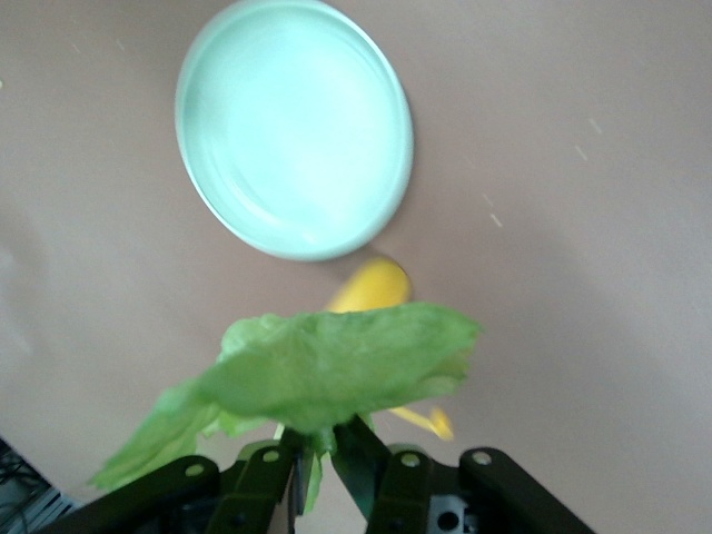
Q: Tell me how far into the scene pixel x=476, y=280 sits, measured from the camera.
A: 36.8 centimetres
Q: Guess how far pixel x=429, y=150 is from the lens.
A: 34.0 centimetres
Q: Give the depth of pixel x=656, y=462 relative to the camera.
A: 38.7 centimetres
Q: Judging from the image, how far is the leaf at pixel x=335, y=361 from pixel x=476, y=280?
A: 24.2 centimetres
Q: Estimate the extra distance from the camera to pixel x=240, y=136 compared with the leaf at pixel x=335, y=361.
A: 21.9 centimetres
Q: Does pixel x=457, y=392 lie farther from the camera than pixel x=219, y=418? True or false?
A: True
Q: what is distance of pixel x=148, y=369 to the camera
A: 52.1 centimetres
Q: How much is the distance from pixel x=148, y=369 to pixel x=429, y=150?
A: 42.1 centimetres
